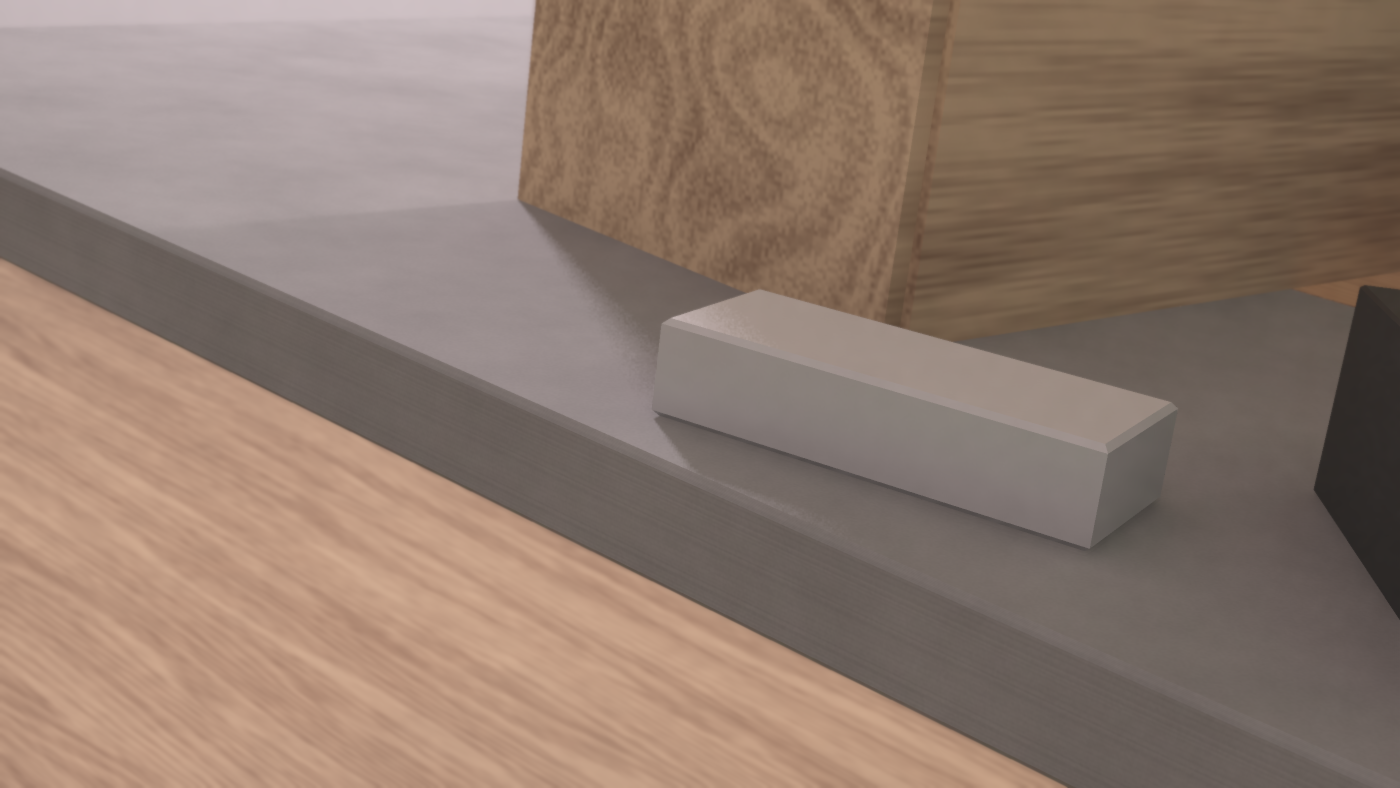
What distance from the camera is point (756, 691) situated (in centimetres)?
213.1

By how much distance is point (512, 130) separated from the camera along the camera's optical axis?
0.778 meters

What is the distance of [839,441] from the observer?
44.5 cm

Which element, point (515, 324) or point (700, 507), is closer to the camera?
point (700, 507)

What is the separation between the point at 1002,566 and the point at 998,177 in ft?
0.577

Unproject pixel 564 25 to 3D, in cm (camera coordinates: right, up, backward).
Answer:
(-4.4, 11.8, -63.6)

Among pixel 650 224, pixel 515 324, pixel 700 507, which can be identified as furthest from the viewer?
pixel 650 224

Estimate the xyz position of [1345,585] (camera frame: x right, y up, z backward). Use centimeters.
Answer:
(13.7, -4.1, -41.9)

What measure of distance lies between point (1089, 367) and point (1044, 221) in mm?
47

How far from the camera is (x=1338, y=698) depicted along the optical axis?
365 mm

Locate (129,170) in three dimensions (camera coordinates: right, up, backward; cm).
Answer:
(-18.5, 7.3, -64.2)

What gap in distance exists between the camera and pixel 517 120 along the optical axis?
2.619ft

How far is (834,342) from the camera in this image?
46.1 centimetres

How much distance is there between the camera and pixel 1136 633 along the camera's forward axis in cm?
38.2

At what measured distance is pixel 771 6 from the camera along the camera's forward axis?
22.17 inches

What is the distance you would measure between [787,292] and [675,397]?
11.5 centimetres

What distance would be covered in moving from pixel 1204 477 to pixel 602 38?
24.9 centimetres

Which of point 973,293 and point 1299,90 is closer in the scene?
point 973,293

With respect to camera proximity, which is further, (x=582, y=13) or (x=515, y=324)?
(x=582, y=13)

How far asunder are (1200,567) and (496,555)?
6.607 ft

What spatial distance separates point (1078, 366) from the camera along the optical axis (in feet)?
1.817

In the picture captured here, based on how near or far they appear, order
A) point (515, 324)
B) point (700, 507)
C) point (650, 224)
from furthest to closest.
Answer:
1. point (650, 224)
2. point (515, 324)
3. point (700, 507)

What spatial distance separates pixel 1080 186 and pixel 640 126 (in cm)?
13.6
